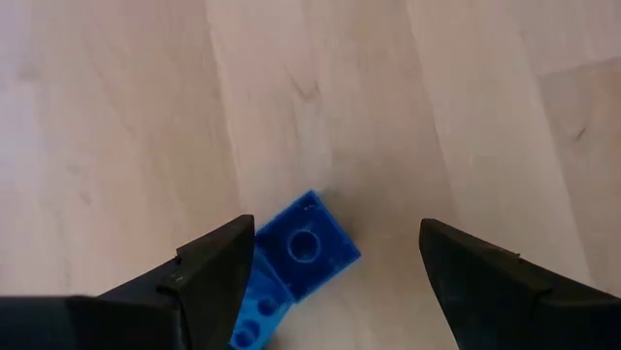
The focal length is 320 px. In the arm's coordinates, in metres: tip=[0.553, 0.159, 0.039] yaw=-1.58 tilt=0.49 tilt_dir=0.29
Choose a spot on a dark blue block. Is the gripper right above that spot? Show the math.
Dark blue block: pixel (309, 246)
Going straight down, the gripper lands at: (344, 231)
Offset right in the picture: about -0.014 m
Offset up in the picture: about -0.006 m
Picture right, in the arm's axes = (cos(yaw), sin(yaw)) = (cos(-1.58), sin(-1.58)) = (-0.009, -1.000)
Picture up, in the arm's axes = (-sin(yaw), cos(yaw)) = (1.000, -0.009)
Move = offset right * picture right + offset up * picture up = -0.014 * (-0.009, -1.000) + (-0.006) * (1.000, -0.009) = (-0.006, 0.014) m
New position = tip + move = (0.553, 0.159) + (-0.006, 0.014) = (0.547, 0.173) m
Length of the move = sqrt((-0.006)^2 + 0.014^2) = 0.015 m
Lined up (within 0.02 m)? 0.015 < 0.02, so yes
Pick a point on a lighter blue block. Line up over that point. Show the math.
Lighter blue block: pixel (254, 313)
Going straight down, the gripper lands at: (344, 231)
Offset right in the picture: about -0.036 m
Offset up in the picture: about -0.032 m
Picture right, in the arm's axes = (cos(yaw), sin(yaw)) = (cos(-1.58), sin(-1.58)) = (-0.009, -1.000)
Picture up, in the arm's axes = (-sin(yaw), cos(yaw)) = (1.000, -0.009)
Move = offset right * picture right + offset up * picture up = -0.036 * (-0.009, -1.000) + (-0.032) * (1.000, -0.009) = (-0.032, 0.036) m
New position = tip + move = (0.553, 0.159) + (-0.032, 0.036) = (0.521, 0.195) m
Length of the move = sqrt((-0.032)^2 + 0.036^2) = 0.048 m
Already lined up (within 0.02 m)? 0.048 >= 0.02, so no
